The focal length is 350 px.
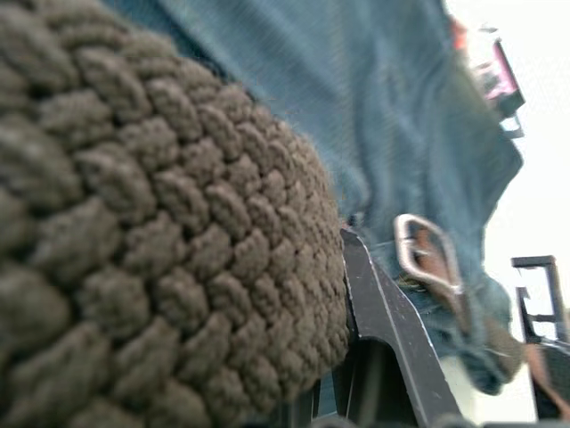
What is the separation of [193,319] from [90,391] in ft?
0.043

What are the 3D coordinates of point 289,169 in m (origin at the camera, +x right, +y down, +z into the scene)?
(0.001, -0.007, 0.059)

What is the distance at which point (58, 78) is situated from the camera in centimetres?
3.9

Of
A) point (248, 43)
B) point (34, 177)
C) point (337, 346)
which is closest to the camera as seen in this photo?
point (34, 177)

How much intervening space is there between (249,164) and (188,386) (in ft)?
0.103

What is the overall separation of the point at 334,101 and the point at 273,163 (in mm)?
117

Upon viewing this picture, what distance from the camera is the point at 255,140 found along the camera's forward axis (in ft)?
0.180

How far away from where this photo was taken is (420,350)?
0.194ft

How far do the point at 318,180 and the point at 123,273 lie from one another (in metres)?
0.036

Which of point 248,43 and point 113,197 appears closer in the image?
point 113,197

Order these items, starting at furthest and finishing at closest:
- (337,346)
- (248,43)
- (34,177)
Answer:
(248,43) > (337,346) > (34,177)

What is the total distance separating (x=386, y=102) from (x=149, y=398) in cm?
18.6

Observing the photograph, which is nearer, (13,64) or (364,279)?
(13,64)

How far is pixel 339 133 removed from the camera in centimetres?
16.0

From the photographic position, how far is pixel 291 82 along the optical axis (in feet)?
0.474

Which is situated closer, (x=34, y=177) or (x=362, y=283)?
(x=34, y=177)

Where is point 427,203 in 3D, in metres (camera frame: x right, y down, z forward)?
(0.079, -0.005, 0.195)

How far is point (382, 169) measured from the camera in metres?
0.177

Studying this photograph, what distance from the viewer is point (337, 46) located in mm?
169

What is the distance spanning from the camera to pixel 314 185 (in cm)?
6.2

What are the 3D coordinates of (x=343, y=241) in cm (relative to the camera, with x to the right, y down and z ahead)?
(1.3, 0.6, 7.8)

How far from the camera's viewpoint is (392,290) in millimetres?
67

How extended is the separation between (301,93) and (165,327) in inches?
4.95
